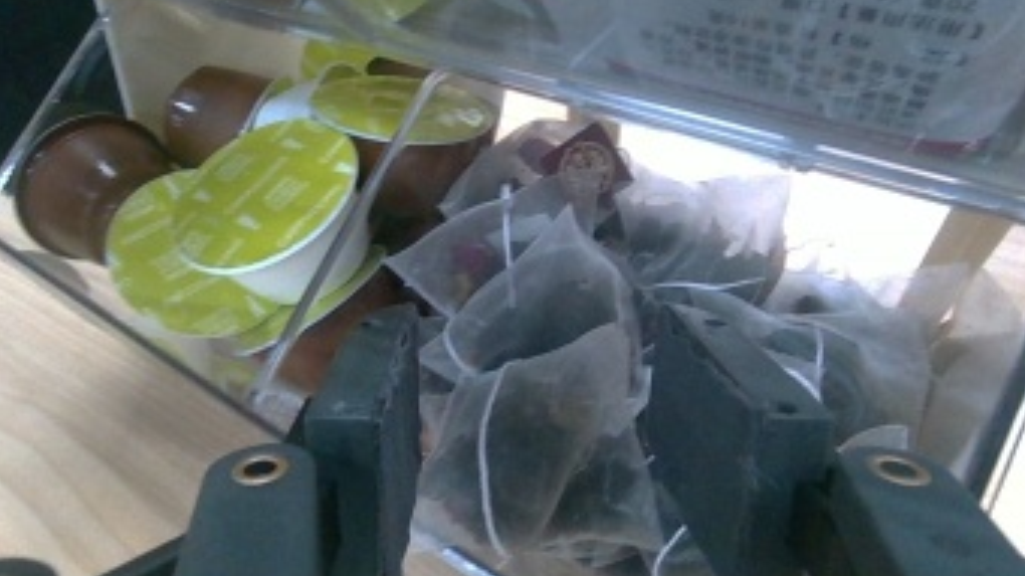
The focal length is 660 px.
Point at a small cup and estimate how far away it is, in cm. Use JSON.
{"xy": [97, 155], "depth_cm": 20.5}
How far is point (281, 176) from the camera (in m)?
0.171
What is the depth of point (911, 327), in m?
0.160
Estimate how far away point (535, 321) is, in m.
0.155
